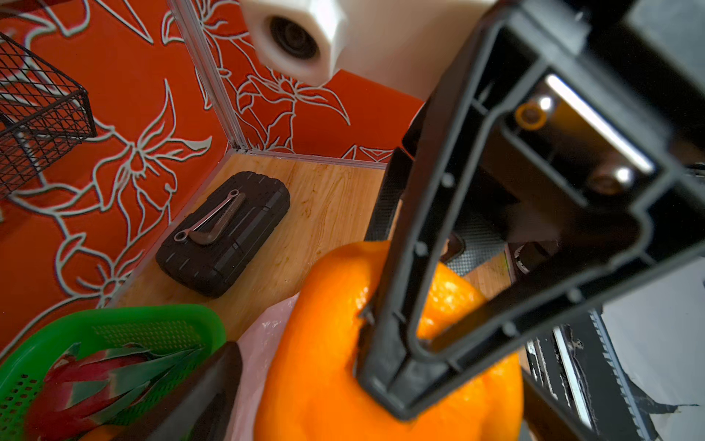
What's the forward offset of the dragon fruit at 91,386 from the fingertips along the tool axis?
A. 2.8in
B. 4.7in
B. 4.7in
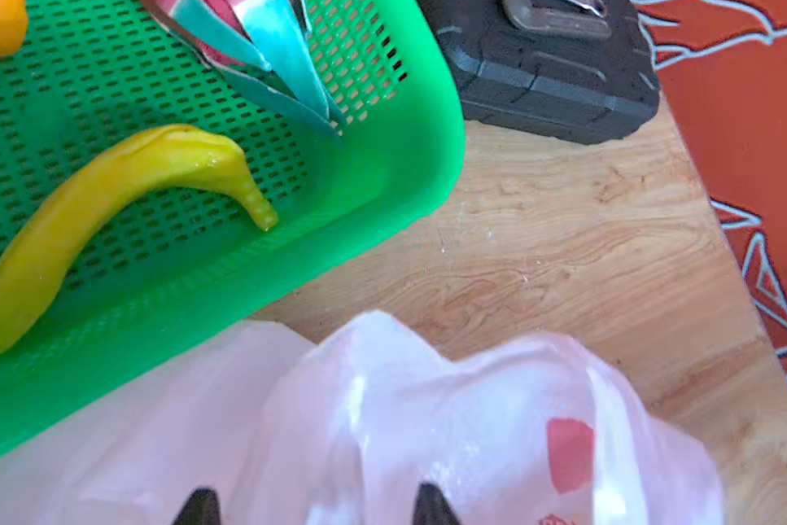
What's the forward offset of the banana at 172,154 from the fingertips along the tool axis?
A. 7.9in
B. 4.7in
A. 7.9in
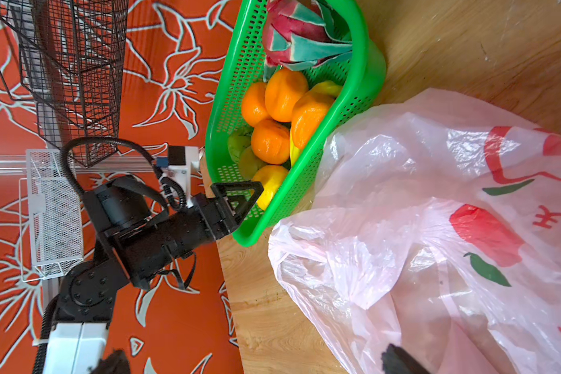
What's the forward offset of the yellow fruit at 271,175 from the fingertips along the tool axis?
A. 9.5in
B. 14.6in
B. 14.6in
